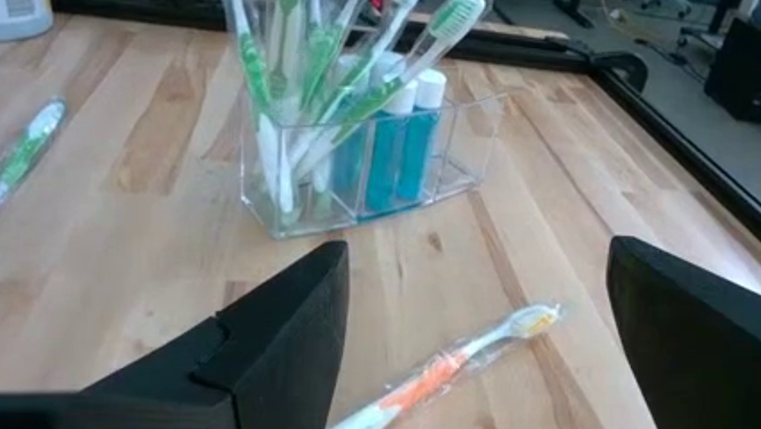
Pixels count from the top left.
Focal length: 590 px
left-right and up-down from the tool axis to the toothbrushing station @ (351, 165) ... 3 inches to the left and 3 inches down
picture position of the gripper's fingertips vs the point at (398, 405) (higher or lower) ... higher
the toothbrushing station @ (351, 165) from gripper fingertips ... 11 inches
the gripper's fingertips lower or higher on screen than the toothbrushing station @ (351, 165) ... lower
